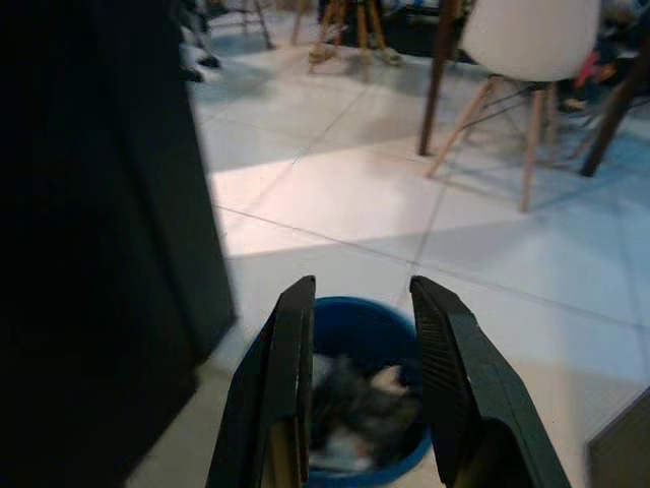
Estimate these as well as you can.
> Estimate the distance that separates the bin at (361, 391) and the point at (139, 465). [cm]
44.3 cm
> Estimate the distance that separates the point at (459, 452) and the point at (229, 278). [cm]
84.8 cm
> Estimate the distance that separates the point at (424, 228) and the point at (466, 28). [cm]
56.9 cm
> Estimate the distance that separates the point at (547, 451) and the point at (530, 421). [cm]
0.5 cm
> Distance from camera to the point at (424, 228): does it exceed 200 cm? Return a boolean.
false
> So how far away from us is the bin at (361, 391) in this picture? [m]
0.633 m
